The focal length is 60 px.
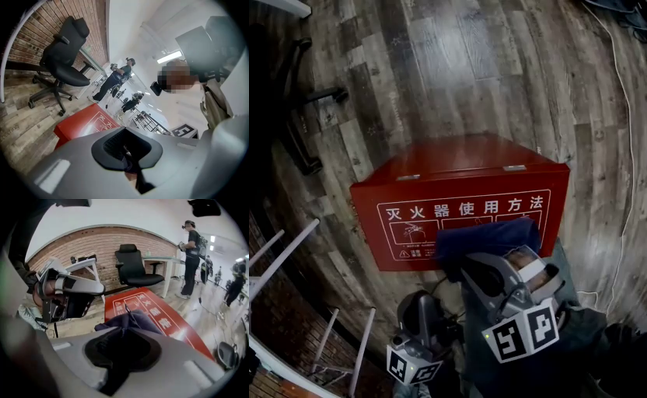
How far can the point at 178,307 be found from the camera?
0.806 meters

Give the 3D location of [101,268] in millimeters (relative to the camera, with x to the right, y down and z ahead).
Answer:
(-463, -594, 1058)

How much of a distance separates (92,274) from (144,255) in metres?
1.320

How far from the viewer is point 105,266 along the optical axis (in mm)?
1063

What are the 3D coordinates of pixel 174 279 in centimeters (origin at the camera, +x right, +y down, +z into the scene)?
(214.1, -83.1, 204.4)

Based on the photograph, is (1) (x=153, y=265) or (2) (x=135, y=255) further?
(2) (x=135, y=255)

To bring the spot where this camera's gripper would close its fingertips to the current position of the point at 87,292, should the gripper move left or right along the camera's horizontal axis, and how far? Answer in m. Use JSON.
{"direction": "left", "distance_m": 0.063}

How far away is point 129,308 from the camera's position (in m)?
0.175

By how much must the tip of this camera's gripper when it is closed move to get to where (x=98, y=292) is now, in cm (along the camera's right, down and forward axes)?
(-4.5, -6.5, 0.3)

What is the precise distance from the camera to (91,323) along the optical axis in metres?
0.751

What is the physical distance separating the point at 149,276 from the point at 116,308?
763mm

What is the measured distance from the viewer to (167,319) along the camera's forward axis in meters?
0.120

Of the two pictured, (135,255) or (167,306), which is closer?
(167,306)

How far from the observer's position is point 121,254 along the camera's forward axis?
94.9 centimetres

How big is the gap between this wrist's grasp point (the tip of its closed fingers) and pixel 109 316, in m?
0.069

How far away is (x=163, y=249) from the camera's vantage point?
1325 millimetres

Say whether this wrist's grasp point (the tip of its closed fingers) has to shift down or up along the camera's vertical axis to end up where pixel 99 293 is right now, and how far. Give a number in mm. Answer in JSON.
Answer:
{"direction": "up", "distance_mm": 62}

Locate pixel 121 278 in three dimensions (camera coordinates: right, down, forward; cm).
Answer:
(-5.1, -27.2, 79.5)

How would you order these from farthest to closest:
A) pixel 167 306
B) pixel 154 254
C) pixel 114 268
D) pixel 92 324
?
pixel 154 254 → pixel 114 268 → pixel 92 324 → pixel 167 306

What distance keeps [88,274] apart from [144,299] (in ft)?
4.018

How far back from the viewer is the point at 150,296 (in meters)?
0.205

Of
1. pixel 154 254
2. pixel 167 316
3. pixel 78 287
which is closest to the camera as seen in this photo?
pixel 78 287

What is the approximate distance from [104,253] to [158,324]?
131.5 centimetres

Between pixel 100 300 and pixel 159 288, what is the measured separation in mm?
1466

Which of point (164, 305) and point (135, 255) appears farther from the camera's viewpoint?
point (135, 255)

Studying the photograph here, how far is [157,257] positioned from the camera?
828mm

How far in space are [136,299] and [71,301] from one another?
7.35 inches
